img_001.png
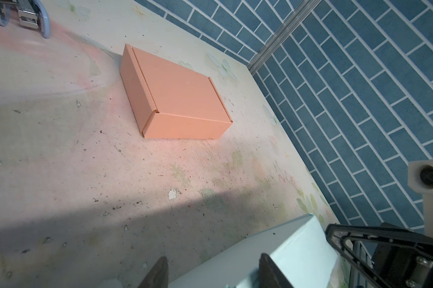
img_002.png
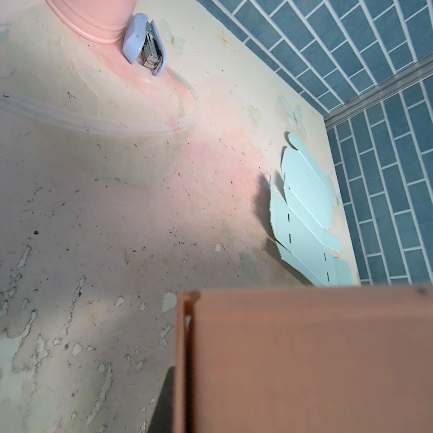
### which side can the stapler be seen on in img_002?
left

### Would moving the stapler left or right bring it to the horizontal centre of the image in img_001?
right

